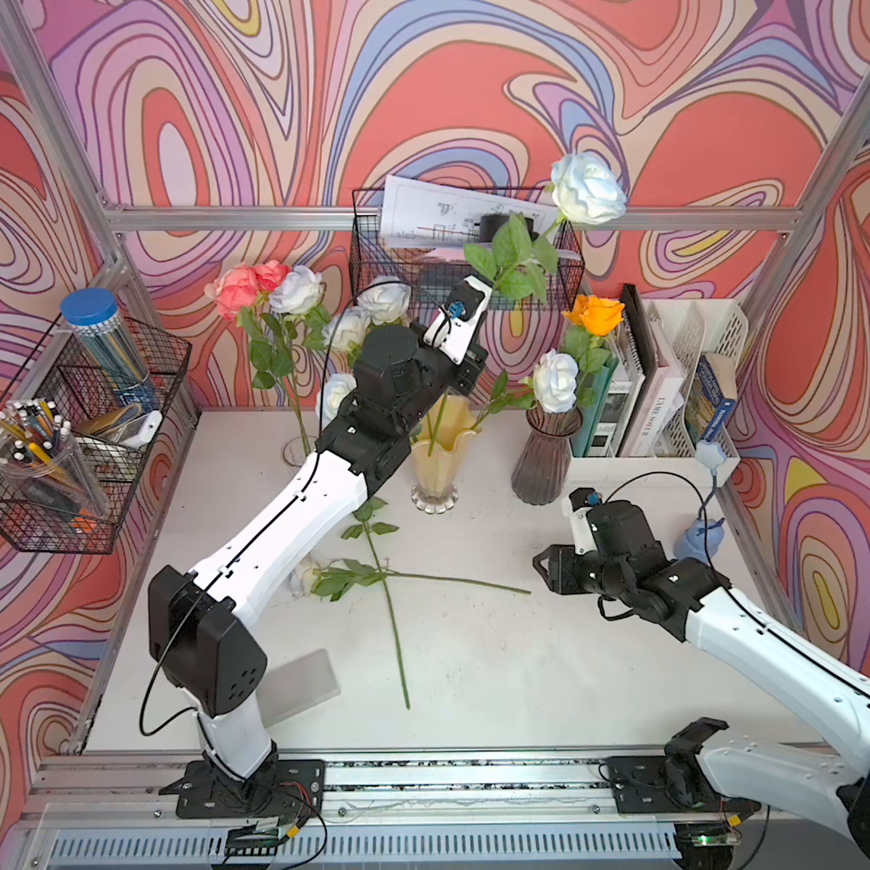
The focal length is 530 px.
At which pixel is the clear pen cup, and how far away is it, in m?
(36, 455), 0.588 m
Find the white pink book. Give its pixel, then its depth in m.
(668, 386), 0.924 m
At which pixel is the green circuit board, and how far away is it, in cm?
(250, 839), 73.4 cm
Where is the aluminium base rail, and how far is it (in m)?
(378, 811), 0.732 m
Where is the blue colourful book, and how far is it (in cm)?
(710, 404), 101.7 cm
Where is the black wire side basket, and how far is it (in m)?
(56, 467), 0.627 m
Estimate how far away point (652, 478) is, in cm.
72.6
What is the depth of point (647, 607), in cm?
58.3
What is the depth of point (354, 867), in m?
0.696
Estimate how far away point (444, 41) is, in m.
0.754
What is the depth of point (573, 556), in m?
0.737
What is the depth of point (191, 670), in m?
0.473
